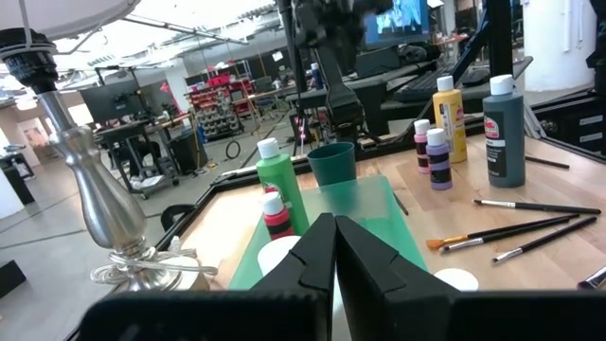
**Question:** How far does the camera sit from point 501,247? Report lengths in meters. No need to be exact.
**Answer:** 0.34

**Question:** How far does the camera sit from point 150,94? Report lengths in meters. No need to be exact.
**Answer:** 4.15

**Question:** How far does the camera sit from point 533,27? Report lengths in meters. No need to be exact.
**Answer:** 2.76

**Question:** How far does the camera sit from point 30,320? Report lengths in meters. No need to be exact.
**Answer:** 1.79

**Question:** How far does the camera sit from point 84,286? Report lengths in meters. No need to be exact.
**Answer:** 1.96

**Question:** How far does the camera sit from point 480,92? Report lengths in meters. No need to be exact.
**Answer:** 0.73

